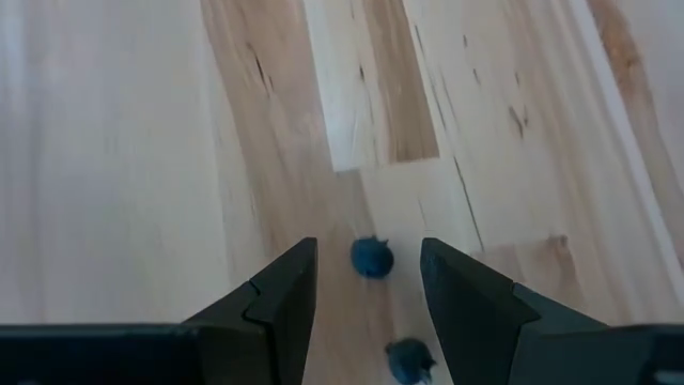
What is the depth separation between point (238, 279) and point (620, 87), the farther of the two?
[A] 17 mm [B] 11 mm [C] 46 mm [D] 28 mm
D
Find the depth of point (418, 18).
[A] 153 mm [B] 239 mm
A
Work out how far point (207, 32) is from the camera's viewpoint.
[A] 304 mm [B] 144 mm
B
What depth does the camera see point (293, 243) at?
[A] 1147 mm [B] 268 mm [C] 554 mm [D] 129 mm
D
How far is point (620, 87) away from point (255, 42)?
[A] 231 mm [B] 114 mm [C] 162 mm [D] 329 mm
C
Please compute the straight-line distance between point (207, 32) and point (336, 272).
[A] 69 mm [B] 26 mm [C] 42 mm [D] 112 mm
D
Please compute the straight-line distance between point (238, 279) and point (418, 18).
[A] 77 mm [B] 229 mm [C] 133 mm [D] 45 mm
C
